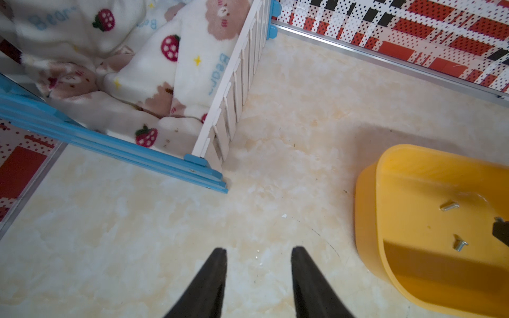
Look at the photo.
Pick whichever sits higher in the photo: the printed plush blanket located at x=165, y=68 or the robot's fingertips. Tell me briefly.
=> In the photo, the printed plush blanket located at x=165, y=68 appears higher than the robot's fingertips.
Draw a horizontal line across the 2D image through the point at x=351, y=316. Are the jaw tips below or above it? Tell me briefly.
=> In the 2D image, the jaw tips are above the point at x=351, y=316.
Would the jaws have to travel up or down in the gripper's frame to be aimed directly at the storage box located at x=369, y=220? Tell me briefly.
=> The gripper should go down.
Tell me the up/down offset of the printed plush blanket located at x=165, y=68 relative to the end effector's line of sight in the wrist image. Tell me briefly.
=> It's 7.9 cm up.
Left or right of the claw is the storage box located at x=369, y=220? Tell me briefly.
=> Hmm, right.
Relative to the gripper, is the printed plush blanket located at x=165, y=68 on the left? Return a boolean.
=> True
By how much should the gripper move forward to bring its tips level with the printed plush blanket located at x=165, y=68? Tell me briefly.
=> Approximately 19.6 cm.
